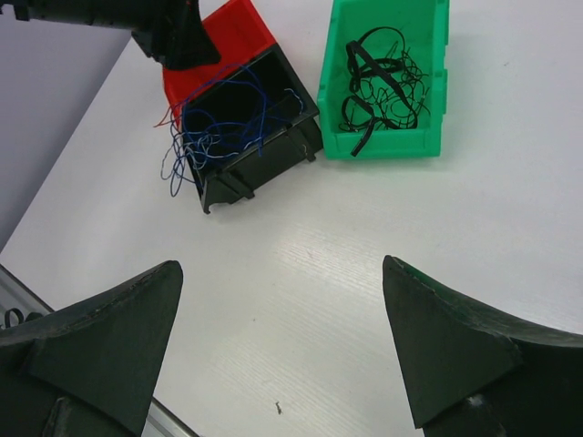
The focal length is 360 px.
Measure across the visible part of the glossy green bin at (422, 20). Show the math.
True size ≈ 12.3 cm
Edge pixels: (321, 79), (446, 79)
Size in pixels = 446 - 321 = 125 px
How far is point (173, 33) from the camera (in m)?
0.373
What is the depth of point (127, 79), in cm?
64.4
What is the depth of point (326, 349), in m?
0.362
